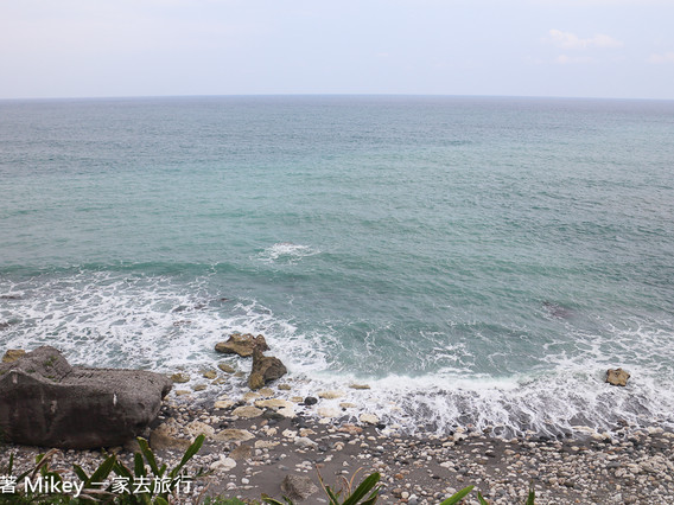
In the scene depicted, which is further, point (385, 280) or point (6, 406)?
point (385, 280)

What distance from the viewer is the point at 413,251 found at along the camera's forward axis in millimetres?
39000

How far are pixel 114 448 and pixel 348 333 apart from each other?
533 inches

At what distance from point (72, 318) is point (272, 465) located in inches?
704

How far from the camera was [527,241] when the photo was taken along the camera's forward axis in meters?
40.7

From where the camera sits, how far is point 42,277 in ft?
112

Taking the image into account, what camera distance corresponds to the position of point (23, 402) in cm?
1774

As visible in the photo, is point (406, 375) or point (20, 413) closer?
point (20, 413)

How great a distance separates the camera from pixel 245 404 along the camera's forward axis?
2159 centimetres

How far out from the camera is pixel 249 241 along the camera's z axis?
4097 cm

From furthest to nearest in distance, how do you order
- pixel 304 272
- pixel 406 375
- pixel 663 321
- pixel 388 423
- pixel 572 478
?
pixel 304 272
pixel 663 321
pixel 406 375
pixel 388 423
pixel 572 478

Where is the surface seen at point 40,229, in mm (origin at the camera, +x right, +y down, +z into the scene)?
(-25630, -2008, 42689)

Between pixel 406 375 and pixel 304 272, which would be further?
pixel 304 272

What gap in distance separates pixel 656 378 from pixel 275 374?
1869 centimetres

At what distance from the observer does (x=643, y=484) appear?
16.5 meters

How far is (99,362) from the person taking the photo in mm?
25125

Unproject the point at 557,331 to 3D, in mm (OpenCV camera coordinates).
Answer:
(12767, 4572, 27722)

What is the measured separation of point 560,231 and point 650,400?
23191mm

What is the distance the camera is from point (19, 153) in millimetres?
80769

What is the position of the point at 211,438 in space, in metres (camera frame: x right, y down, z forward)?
(-4.86, 7.22, 18.97)

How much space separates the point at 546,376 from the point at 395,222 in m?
24.5

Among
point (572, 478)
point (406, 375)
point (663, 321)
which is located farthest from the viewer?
point (663, 321)

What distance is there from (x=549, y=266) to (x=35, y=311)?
34630 millimetres
